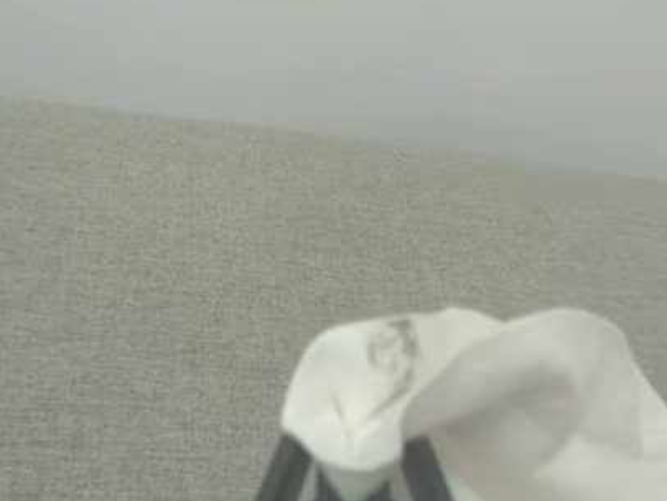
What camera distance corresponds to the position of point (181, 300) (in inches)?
10.86

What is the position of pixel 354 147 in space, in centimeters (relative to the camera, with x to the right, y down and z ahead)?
(1.0, -5.0, 40.6)

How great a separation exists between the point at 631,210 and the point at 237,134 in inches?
7.69

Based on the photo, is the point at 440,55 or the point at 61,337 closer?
the point at 61,337

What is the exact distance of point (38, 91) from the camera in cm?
57.1

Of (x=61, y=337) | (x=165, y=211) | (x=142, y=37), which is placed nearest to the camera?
(x=61, y=337)

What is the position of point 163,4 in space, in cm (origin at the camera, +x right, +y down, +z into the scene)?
(-10.8, -15.6, 54.3)

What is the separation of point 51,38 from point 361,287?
351 mm

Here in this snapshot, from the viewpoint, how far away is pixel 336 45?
56.4 centimetres

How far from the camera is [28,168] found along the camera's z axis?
1.106 ft

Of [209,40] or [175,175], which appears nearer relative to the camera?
[175,175]

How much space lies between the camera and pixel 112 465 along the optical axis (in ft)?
0.705

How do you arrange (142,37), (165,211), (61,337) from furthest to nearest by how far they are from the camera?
(142,37) → (165,211) → (61,337)

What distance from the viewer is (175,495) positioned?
21.0 centimetres

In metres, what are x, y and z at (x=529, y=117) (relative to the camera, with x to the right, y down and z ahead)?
(0.145, -0.098, 0.606)

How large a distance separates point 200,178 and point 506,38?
305 mm

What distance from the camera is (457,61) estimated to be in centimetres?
57.7

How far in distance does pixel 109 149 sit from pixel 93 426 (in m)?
0.168

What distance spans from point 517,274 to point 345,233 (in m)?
0.072

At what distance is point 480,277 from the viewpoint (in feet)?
1.036

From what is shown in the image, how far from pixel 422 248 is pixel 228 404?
12.1 cm

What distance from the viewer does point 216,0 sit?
1.783 feet
